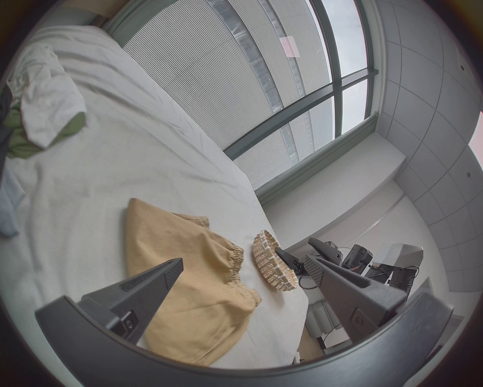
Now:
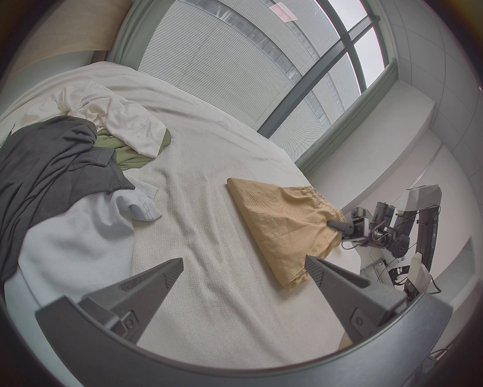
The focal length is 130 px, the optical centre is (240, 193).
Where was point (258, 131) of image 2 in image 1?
[224, 149]
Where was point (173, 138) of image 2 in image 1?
[85, 128]
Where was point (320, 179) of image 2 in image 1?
[277, 212]
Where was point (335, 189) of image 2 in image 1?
[290, 224]
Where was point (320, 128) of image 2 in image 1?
[287, 163]
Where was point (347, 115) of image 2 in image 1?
[317, 155]
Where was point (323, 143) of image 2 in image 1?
[286, 178]
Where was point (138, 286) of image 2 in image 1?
on the gripper
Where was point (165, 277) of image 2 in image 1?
on the gripper
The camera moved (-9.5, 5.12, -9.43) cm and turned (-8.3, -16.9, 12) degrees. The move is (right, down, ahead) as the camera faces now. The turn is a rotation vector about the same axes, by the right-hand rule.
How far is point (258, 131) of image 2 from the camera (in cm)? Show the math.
In image 1: (224, 149)
Lens distortion: too large to triangulate
Estimated depth ≈ 140.3 cm
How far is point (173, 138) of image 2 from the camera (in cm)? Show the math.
In image 1: (85, 128)
Lens distortion: too large to triangulate
Estimated depth ≈ 29.2 cm
